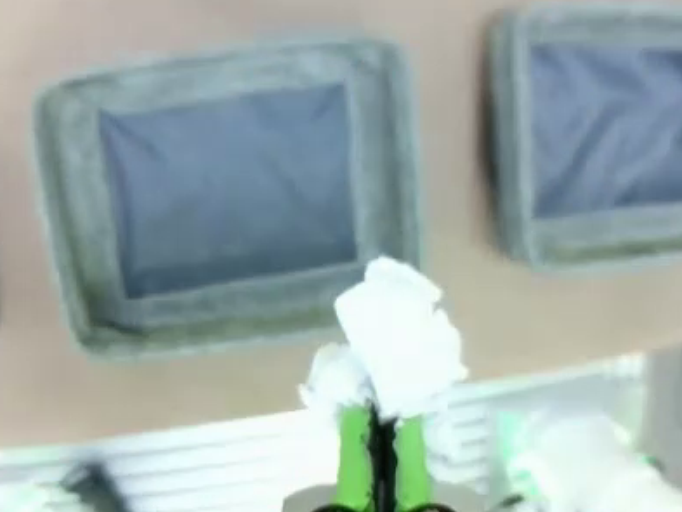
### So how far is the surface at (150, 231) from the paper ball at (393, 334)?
approximately 42.7 cm

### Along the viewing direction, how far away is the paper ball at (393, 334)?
approximately 13.4 cm

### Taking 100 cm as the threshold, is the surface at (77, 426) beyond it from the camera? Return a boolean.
false

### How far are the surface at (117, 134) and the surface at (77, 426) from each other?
approximately 27.4 cm

